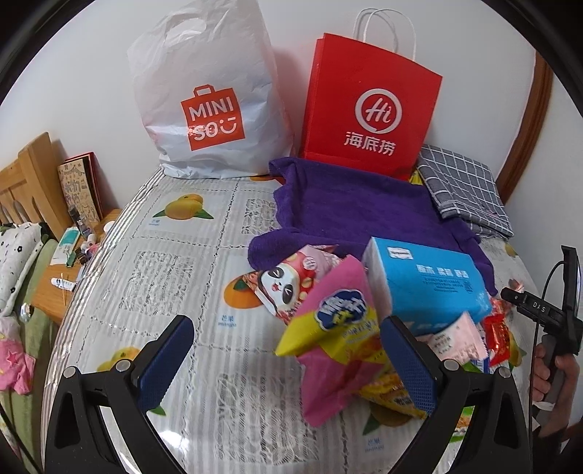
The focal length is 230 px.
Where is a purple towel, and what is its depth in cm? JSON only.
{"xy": [328, 204], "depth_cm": 33.6}
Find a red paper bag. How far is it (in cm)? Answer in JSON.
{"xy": [371, 101], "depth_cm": 28.5}
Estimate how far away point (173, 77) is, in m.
0.212
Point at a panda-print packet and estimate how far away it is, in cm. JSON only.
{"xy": [282, 287], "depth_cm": 18.1}
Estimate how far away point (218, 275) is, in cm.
22.6
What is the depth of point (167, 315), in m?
0.185
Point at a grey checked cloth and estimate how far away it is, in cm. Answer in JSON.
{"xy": [460, 185], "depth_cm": 39.7}
